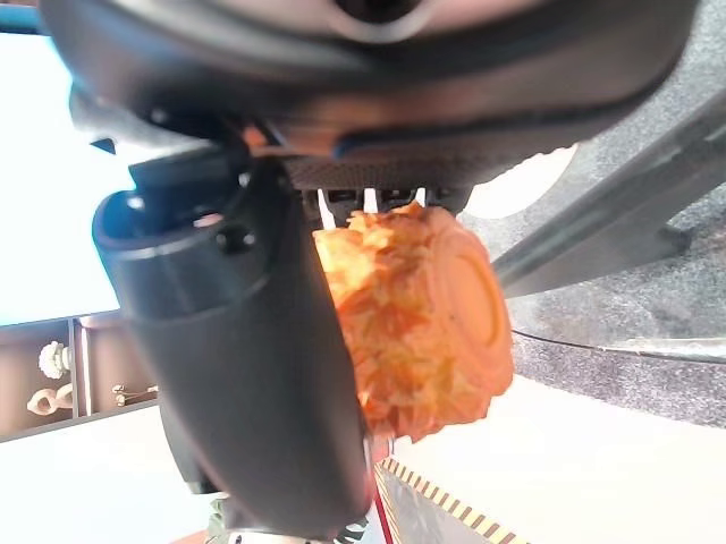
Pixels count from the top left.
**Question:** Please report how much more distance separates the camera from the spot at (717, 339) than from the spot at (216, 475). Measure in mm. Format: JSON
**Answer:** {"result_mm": 149}

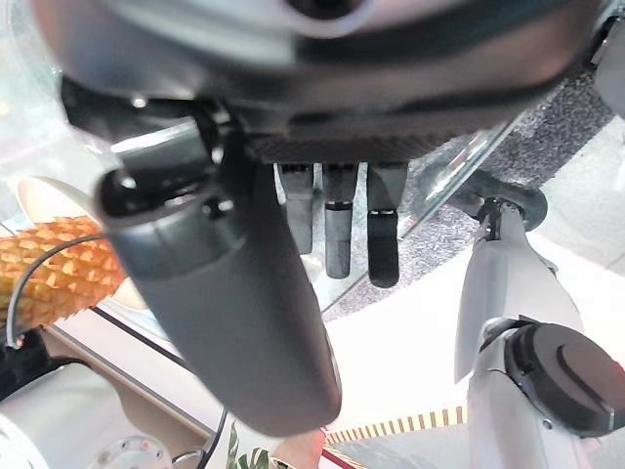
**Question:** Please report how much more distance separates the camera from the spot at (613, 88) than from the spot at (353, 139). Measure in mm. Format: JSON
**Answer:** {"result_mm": 160}

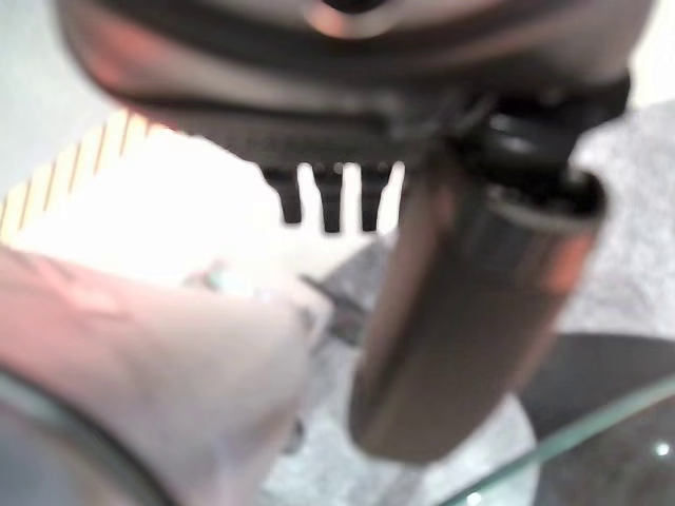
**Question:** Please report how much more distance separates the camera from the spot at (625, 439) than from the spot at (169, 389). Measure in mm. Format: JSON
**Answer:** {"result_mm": 153}

